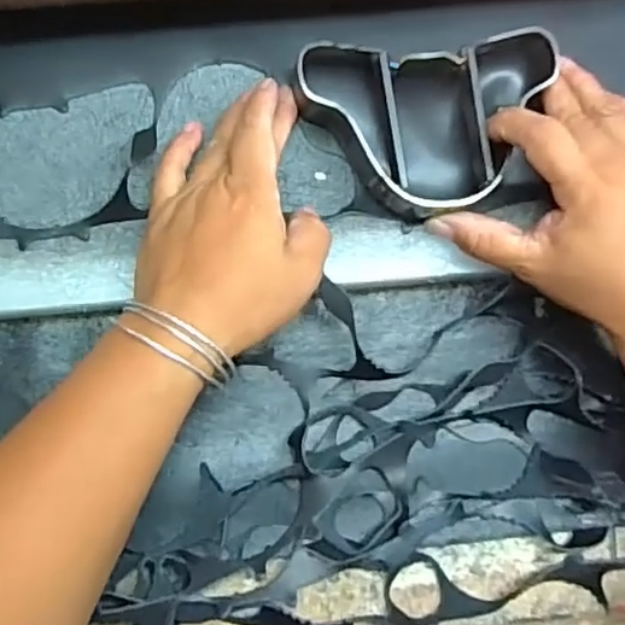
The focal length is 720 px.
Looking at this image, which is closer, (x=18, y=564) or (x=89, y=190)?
(x=18, y=564)

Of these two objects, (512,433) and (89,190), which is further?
(512,433)

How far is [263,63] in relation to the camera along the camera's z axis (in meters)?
0.412

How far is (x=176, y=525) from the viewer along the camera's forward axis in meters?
0.386

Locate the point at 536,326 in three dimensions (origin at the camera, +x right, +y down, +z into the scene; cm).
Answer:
(13.2, 0.7, 45.2)

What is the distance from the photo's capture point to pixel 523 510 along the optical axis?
41.9 centimetres

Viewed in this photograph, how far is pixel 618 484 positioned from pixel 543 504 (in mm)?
42

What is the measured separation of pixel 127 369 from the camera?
31.5 centimetres

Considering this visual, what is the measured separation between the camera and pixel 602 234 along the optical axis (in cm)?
37.0

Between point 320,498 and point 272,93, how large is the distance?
0.733 ft

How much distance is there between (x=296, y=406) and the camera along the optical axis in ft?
1.398

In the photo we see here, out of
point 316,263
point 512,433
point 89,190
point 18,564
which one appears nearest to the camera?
point 18,564

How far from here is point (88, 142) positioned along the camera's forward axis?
39.2 cm

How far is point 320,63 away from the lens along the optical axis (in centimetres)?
40.4

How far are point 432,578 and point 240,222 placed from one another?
0.734 ft

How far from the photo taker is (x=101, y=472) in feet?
0.972

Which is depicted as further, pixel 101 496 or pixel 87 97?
pixel 87 97

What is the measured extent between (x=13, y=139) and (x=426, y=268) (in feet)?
0.808

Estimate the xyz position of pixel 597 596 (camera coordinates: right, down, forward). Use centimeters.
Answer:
(15.2, 15.2, 42.5)

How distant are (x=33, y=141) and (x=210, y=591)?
267 millimetres

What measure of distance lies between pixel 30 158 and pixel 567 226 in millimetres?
291

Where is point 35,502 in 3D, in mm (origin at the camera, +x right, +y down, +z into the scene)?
(-112, 76, 283)

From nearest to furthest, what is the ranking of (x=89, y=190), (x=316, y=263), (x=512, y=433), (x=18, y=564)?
(x=18, y=564) < (x=316, y=263) < (x=89, y=190) < (x=512, y=433)
